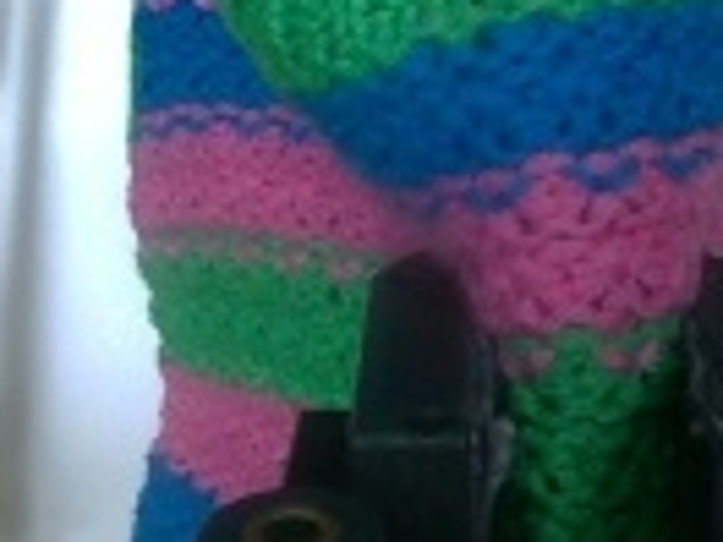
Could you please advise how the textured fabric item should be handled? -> Please grip it gently so that the stitches don't snag or stretch.
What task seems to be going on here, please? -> The gripper seems to be handling or reaching for a piece of fabric.
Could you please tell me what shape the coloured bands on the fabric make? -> Long, slightly slanted stripes
How far does the camera sit from the spot at pixel (517,106) in m? Roughly is fine. -> Roughly 0.09 m.
